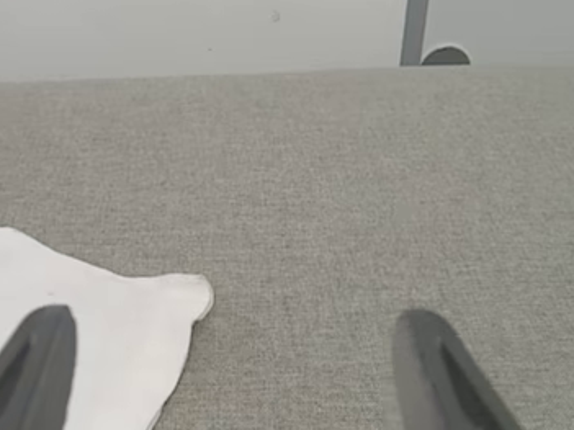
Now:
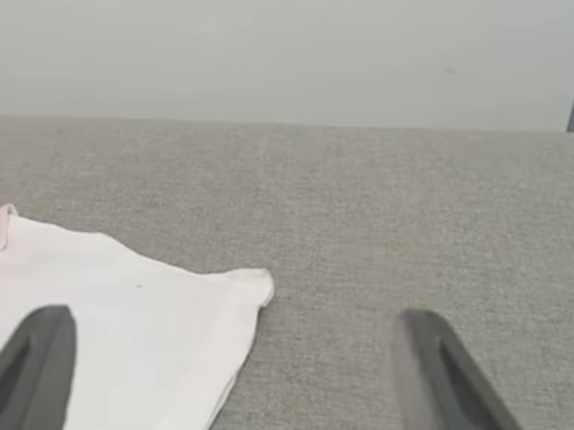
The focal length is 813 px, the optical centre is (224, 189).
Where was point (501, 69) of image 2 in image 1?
[329, 12]
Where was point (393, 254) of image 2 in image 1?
[189, 198]
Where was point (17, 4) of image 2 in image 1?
out of view
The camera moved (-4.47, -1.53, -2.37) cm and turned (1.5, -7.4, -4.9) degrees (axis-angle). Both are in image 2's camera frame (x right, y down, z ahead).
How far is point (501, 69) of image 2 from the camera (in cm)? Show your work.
Same point in image 1: (329, 12)
Lens distortion: small
Corrected for the turn = (329, 12) rotated by (-1.5, 7.4, 4.9) degrees = (452, 44)
Parallax in x = 452 - 501 = -49 px
Pixels from centre = 452 - 224 = 228 px
Depth = (focal length · move right - pixels from centre · move ahead) / parallax = (813 · (-4.47) - 228 · (-2.37)) / (-49) = (-3634.11 - (-540.36)) / (-49) = -3093.75 / (-49) = 63.1 cm
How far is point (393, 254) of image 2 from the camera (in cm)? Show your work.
Same point in image 1: (189, 198)
Lens distortion: small
Corrected for the turn = (189, 198) rotated by (-1.5, 7.4, 4.9) degrees = (293, 221)
Parallax in x = 293 - 393 = -100 px
Pixels from centre = 293 - 224 = 69 px
Depth = (focal length · move right - pixels from centre · move ahead) / parallax = (813 · (-4.47) - 69 · (-2.37)) / (-100) = (-3634.11 - (-163.53)) / (-100) = -3470.58 / (-100) = 34.7 cm
